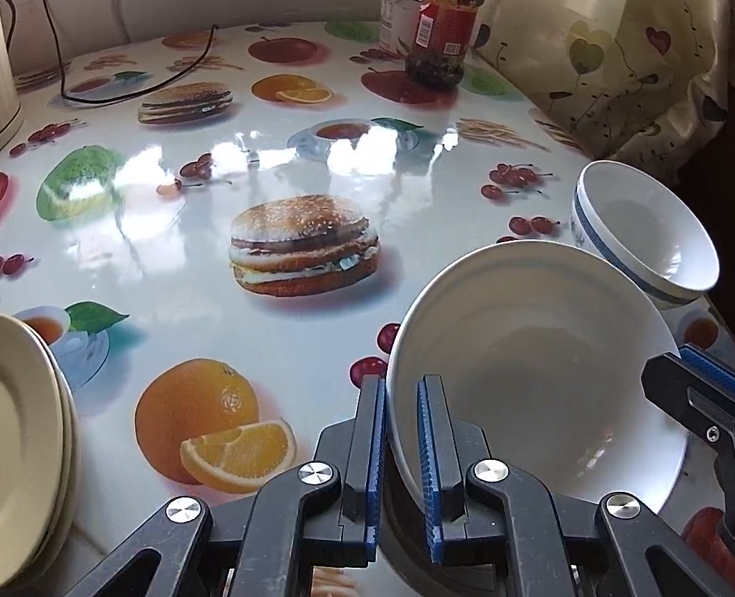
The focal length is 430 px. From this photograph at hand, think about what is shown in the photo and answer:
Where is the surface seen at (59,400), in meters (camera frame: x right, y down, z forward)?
(-0.138, 0.047, 0.151)

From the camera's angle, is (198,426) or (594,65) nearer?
(198,426)

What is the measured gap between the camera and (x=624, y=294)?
0.14m

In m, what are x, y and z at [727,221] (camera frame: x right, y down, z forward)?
(0.812, -0.166, 0.702)

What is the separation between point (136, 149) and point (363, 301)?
0.774ft

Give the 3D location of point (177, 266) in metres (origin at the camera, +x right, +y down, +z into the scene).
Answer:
(-0.116, -0.018, 0.242)

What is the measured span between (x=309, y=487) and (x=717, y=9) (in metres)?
0.64

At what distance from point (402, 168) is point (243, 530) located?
297 millimetres

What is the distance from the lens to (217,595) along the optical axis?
60 mm

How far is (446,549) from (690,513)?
0.756 ft

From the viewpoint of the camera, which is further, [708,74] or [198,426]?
[708,74]

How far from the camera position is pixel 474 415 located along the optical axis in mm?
139

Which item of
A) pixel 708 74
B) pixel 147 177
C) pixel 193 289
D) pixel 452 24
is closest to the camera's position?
pixel 193 289

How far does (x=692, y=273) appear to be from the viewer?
220mm

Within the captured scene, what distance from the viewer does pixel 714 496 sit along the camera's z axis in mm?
184

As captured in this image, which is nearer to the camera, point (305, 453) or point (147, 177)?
point (305, 453)

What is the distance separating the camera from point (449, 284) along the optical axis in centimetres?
13.8

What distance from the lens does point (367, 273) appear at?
0.26 meters

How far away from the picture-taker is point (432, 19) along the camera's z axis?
0.36 meters

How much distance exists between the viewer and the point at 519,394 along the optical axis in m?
0.15

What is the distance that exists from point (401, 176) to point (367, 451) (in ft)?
0.87

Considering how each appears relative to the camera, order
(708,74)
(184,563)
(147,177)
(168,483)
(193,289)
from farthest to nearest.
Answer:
1. (708,74)
2. (147,177)
3. (193,289)
4. (168,483)
5. (184,563)

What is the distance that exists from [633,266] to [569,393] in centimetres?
9.4
